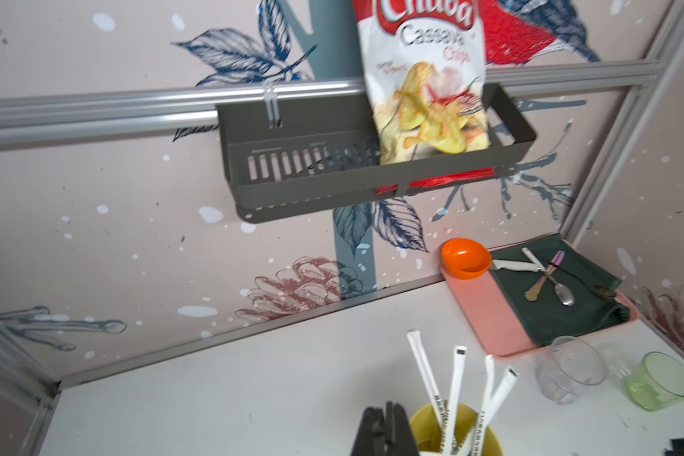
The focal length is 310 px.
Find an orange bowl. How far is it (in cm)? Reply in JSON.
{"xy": [466, 259], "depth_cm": 74.5}
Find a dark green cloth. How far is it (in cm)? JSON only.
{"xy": [548, 320], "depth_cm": 65.7}
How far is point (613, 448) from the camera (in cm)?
48.9
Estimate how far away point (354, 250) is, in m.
0.661
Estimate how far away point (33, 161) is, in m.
0.374
